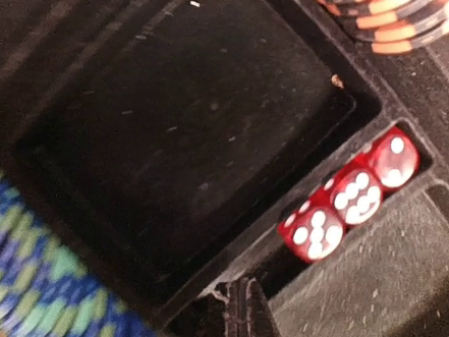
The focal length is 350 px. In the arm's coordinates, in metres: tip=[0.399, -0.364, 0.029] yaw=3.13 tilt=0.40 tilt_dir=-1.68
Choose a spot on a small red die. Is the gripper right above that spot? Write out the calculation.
Small red die: at (312, 231)
Spot straight below the gripper: (237, 282)
Offset right in the image ≈ 0.022 m
Offset up in the image ≈ 0.019 m
Image right, in the arm's axes = (cos(yaw), sin(yaw)) = (cos(3.13), sin(3.13)) = (-1.000, 0.012)
Image up, in the arm's axes = (-sin(yaw), cos(yaw)) = (-0.012, -1.000)
Move = offset right × image right + offset up × image up = 0.022 × (-1.000, 0.012) + 0.019 × (-0.012, -1.000) = (-0.022, -0.019) m
Target = tip + move = (0.399, -0.364) + (-0.022, -0.019) = (0.377, -0.383) m
Distance to move = √((-0.022)² + (-0.019)²) = 0.029 m
Lined up (within 0.02 m)? 0.029 ≥ 0.02, so no
